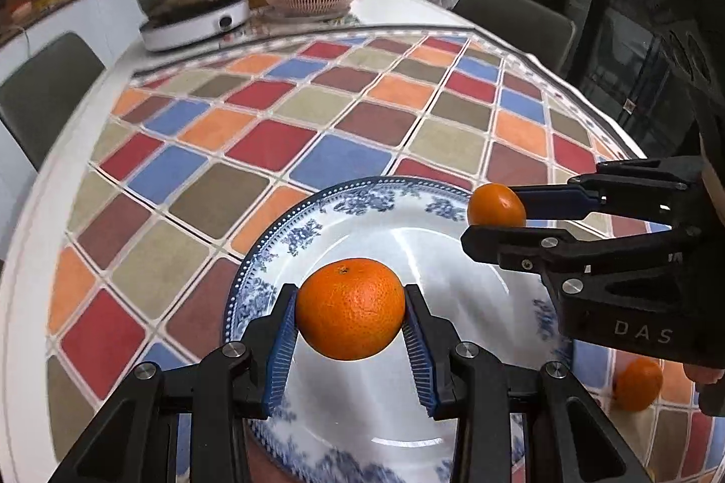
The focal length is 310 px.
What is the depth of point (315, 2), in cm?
48.3
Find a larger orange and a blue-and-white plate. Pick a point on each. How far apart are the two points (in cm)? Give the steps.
Larger orange: at (348, 306), depth ≈ 9.2 cm
Blue-and-white plate: at (351, 429), depth ≈ 13.2 cm
Difference in the image plane ≈ 8.3 cm
Depth difference = 13.2 − 9.2 = 4.0 cm
Straight-line distance = √(difference in the image plane² + depth difference²) = √(8.3² + 4.0²) = 9.2 cm
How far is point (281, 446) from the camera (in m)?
0.118
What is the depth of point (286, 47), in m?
0.436
